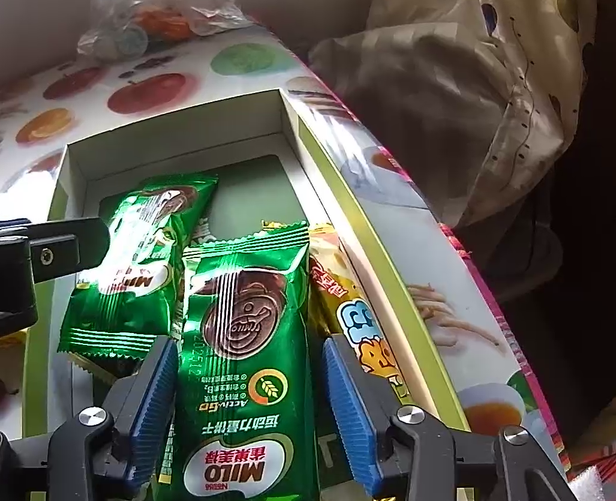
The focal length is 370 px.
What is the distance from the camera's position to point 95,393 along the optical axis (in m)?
0.134

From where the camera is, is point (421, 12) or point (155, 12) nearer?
point (155, 12)

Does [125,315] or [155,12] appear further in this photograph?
[155,12]

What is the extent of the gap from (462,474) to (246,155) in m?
0.212

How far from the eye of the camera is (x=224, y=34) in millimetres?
404

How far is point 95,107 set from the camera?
30.4 centimetres

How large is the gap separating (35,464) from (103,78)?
16.95 inches

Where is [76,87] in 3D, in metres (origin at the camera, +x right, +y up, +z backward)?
(-0.268, 0.198, -0.345)

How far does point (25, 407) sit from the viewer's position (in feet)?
0.317

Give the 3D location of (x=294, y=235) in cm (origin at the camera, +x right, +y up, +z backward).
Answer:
(-0.5, 0.6, -15.4)

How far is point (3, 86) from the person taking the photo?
0.403 meters

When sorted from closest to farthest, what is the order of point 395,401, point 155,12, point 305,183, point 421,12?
1. point 395,401
2. point 305,183
3. point 155,12
4. point 421,12

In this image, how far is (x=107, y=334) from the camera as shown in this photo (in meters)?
0.129

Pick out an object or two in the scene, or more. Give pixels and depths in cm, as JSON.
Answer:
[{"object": "yellow packet", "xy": [360, 327], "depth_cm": 13.2}]

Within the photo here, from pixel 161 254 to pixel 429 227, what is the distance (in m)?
0.139

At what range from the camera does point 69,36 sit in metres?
0.418

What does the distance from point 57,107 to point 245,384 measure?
384mm

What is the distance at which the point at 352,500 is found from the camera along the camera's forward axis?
111 mm
